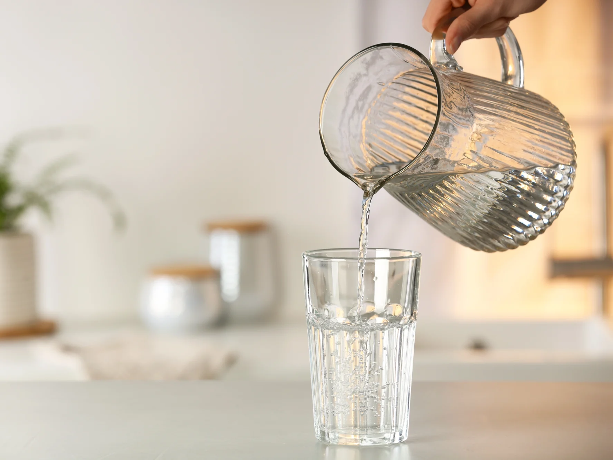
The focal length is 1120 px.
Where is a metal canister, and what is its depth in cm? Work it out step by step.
Pixel: (244, 267)
Opposite edges: (235, 221), (255, 320)
Size in pixels = sqrt((255 - 235)**2 + (320 - 221)**2) = 101 px
Real size ~ 16.2 cm
Depth = focal length * real size / size in pixels = 1120 * 16.2 / 101 = 179.6 cm
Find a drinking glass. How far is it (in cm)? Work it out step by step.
Pixel: (362, 342)
Opposite edges: (357, 250), (360, 444)
Size in pixels = sqrt((360 - 357)**2 + (444 - 250)**2) = 194 px
Real size ~ 12.9 cm
Depth = focal length * real size / size in pixels = 1120 * 12.9 / 194 = 74.5 cm
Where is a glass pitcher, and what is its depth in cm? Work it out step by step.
Pixel: (451, 141)
Opposite edges: (329, 85), (567, 197)
Size in pixels = sqrt((567 - 329)**2 + (197 - 85)**2) = 263 px
Real size ~ 19.4 cm
Depth = focal length * real size / size in pixels = 1120 * 19.4 / 263 = 82.6 cm
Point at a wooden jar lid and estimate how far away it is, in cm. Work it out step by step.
Pixel: (185, 271)
Opposite edges: (150, 271), (217, 272)
Size in pixels = sqrt((217 - 150)**2 + (272 - 271)**2) = 67 px
Real size ~ 10.2 cm
Depth = focal length * real size / size in pixels = 1120 * 10.2 / 67 = 170.5 cm
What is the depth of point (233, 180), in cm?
190.0
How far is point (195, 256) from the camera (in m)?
1.92
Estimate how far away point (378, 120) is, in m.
0.89
